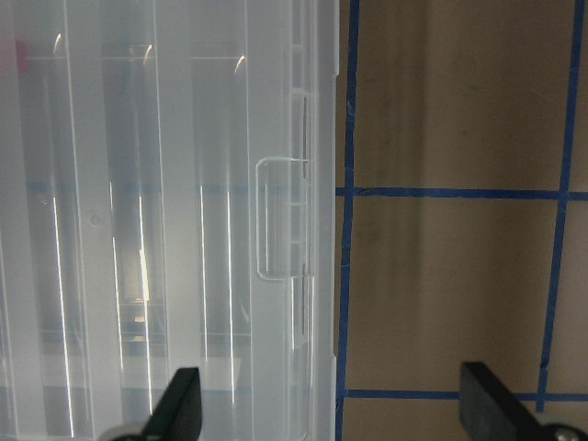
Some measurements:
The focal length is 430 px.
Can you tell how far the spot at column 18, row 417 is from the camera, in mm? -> approx. 423 millimetres
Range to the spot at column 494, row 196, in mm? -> approx. 466 millimetres
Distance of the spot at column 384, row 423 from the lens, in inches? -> approx. 19.8 inches
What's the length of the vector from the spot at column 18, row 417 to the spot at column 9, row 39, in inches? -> approx. 14.6 inches
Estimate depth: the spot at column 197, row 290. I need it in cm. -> approx. 45.2 centimetres
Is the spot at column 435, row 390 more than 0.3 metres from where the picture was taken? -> yes
